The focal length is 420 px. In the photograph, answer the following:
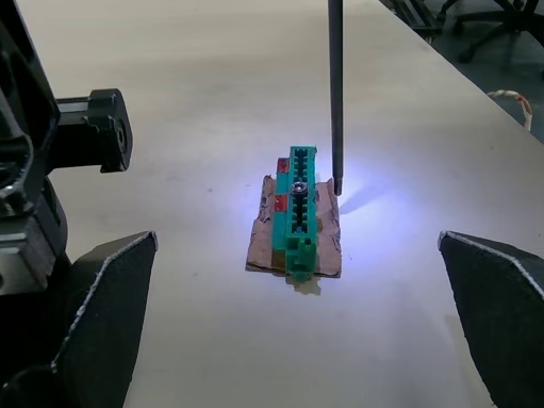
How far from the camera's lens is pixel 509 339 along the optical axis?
7.3cm

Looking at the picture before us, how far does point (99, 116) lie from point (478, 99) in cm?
18.2

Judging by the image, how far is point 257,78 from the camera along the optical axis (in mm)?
218

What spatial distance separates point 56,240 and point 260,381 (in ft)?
0.204

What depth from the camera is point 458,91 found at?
206 mm

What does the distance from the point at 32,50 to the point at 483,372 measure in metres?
0.100

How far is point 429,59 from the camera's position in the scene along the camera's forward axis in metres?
0.232

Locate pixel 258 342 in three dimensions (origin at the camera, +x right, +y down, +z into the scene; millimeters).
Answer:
(-4, 37, 109)

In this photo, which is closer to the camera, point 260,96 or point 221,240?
point 221,240

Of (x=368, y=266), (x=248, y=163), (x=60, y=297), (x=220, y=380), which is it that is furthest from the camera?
(x=248, y=163)

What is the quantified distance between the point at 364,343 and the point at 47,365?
0.078 m

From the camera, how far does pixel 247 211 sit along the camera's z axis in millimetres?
145

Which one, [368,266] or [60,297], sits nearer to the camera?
[60,297]

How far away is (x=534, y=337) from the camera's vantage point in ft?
0.218

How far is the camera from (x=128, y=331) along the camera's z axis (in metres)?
0.081

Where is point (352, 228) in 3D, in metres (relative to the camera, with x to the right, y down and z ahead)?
(0.027, 0.008, 0.138)

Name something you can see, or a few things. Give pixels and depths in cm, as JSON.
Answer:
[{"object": "small green toothed block", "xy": [298, 211], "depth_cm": 12.9}]

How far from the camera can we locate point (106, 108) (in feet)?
0.257
